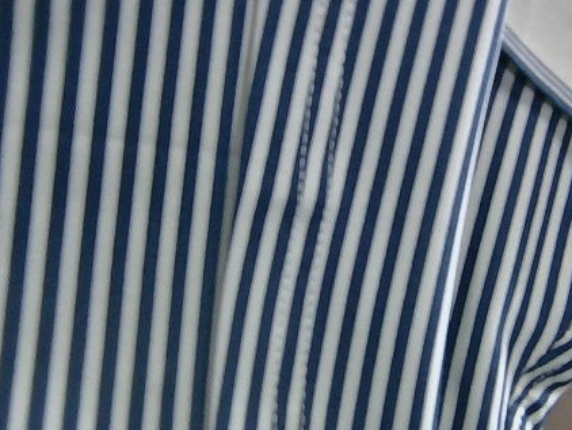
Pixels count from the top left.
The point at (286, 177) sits 14 centimeters from the camera.
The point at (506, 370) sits 16 centimeters from the camera.
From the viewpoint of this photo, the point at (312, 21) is 14 centimeters away.
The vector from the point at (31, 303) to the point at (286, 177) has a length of 6 centimeters.
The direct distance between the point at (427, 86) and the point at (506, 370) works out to 8 centimeters.
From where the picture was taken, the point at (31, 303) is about 13 centimeters away.
